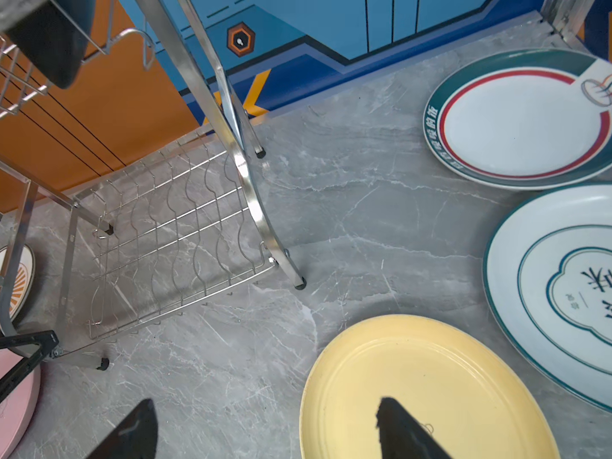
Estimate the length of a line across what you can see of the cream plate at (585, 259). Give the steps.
Physical size ≈ 18.7 cm
Edge pixels: (585, 185), (585, 398)
Apparent size = 398 − 185 = 213 px
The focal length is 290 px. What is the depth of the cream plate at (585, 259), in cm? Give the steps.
Depth = focal length × physical size ÷ apparent size = 290 × 18.7 ÷ 213 = 25.5 cm
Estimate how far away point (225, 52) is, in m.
0.459
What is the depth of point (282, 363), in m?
0.339
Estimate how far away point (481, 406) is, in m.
0.258
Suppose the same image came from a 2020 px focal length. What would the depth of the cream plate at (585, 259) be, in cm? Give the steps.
Depth = focal length × physical size ÷ apparent size = 2020 × 18.7 ÷ 213 = 177.3 cm
